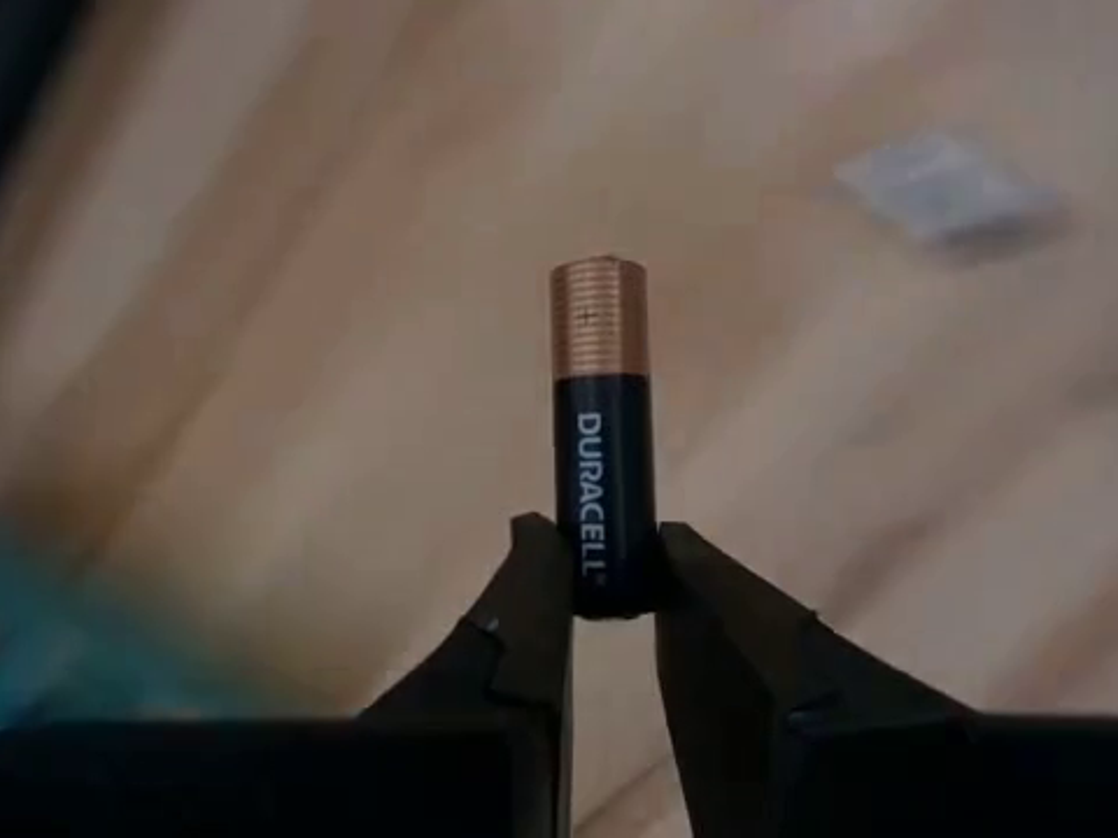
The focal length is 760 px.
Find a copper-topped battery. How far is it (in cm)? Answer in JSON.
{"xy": [599, 334], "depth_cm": 9.9}
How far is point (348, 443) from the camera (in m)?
0.203
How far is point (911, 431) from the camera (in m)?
0.197
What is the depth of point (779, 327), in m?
0.190
